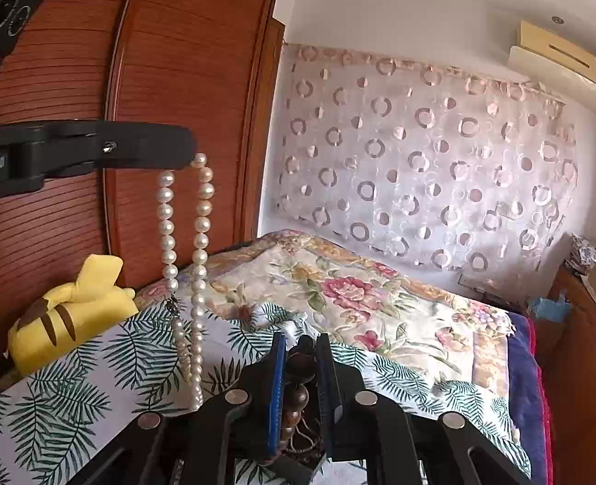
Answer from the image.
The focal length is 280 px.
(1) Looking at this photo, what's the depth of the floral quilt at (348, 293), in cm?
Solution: Roughly 115.8 centimeters.
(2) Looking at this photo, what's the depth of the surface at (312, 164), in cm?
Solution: Depth: 218.0 centimeters.
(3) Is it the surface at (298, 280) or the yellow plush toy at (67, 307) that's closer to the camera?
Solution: The yellow plush toy at (67, 307).
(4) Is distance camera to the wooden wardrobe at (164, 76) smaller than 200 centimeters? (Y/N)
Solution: Y.
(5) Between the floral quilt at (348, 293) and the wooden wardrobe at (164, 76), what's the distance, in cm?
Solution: About 111.0 centimeters, straight-line.
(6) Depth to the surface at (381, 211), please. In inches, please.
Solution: Around 79.4 inches.
